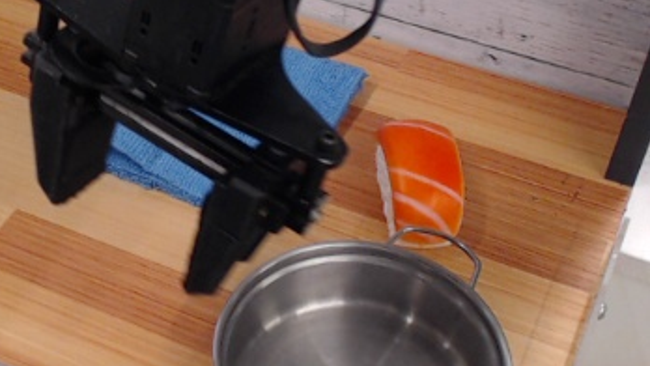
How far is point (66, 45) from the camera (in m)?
0.32
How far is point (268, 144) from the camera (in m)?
0.31
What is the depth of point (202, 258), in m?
0.32
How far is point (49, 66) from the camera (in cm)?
32.0
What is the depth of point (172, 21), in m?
0.29
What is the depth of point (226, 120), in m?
0.30
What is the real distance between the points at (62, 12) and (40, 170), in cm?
5.4
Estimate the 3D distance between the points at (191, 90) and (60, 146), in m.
0.06
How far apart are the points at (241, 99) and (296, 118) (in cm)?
1.5
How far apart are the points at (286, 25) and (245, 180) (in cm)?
4.9
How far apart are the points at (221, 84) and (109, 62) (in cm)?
4.4
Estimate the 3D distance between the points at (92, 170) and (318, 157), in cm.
9.7
